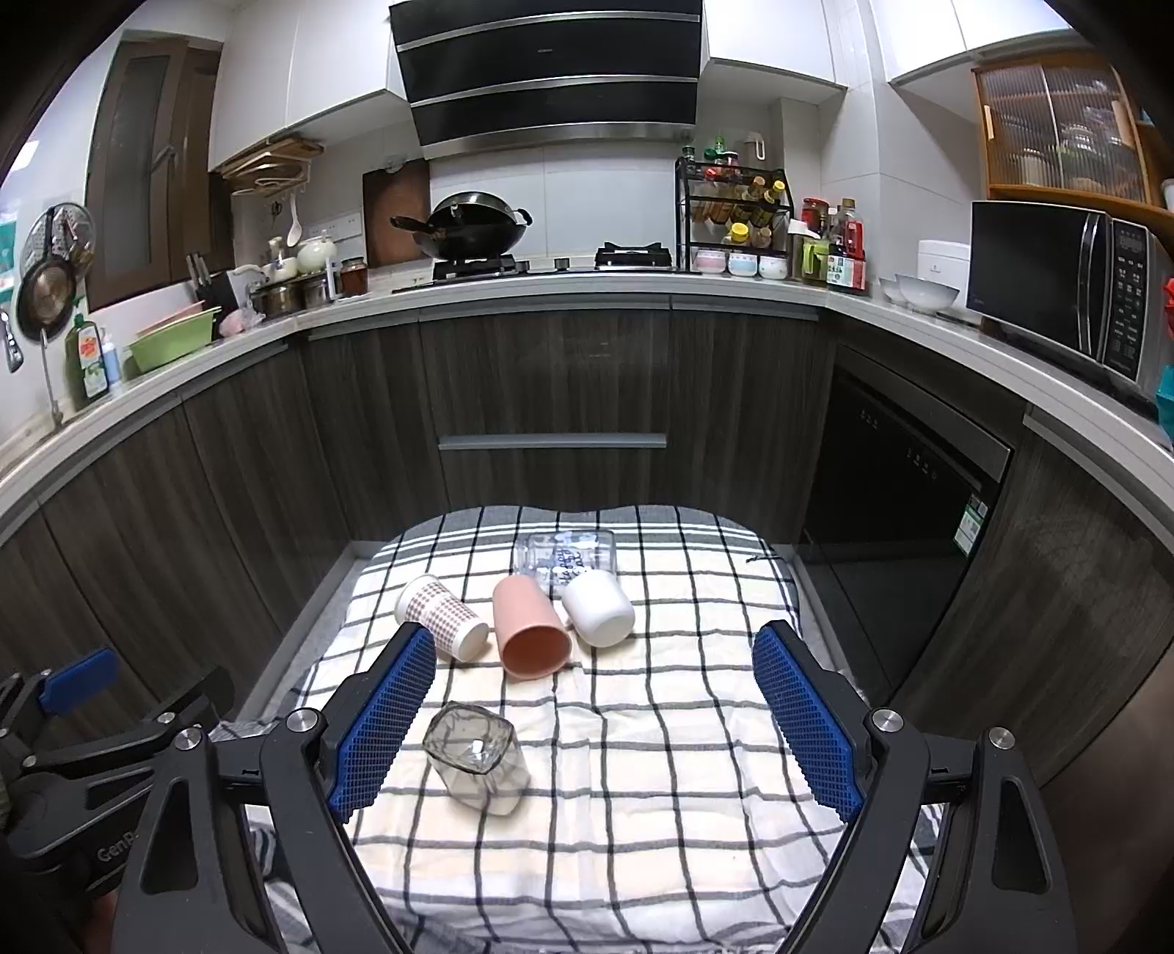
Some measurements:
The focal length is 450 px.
Depth from the camera, the white cup @ (601,614) as reference: is the cloth @ (666,823) farther or closer?
Closer.

Does the width of the pink cup @ (523,617) exceed 140 mm?
No.

Given the cloth @ (666,823), is the houndstooth paper cup @ (458,630) left or right of it in the image?
Left.

